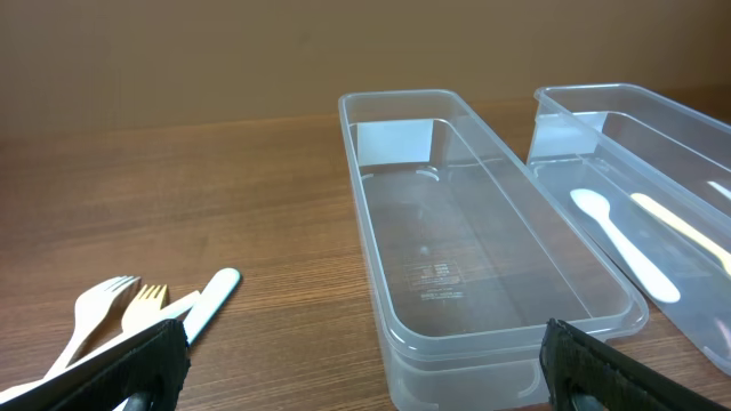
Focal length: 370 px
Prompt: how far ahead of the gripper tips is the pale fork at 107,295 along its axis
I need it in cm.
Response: 16.0 centimeters

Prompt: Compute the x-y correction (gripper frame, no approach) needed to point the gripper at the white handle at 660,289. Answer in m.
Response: Right by 0.239 meters, down by 0.118 meters

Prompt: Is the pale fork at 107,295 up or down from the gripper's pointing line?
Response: Down

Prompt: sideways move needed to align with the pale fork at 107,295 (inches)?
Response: Left by 8.1 inches

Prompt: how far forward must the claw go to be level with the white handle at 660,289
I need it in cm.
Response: 16.6 centimeters

